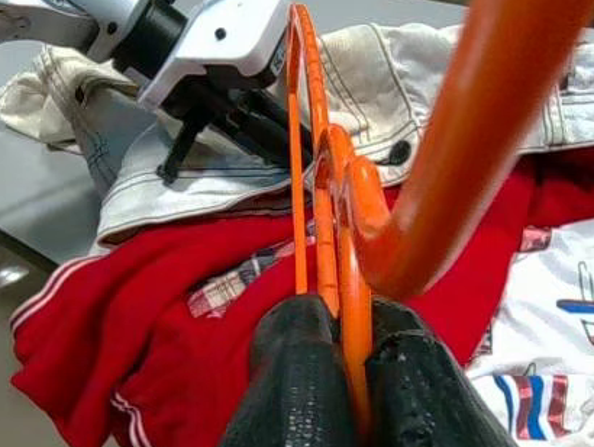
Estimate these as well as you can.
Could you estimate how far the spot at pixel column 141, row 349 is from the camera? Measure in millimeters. Somewhere near 313 millimeters.
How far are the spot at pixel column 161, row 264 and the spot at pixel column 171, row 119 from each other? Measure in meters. Roughly 0.099 meters in a straight line.
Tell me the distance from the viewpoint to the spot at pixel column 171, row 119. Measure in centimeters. I'd estimate 37.4 centimeters.
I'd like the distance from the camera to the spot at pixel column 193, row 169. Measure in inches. I'd estimate 14.7 inches.
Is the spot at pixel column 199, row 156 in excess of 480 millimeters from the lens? no
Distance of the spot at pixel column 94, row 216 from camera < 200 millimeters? no
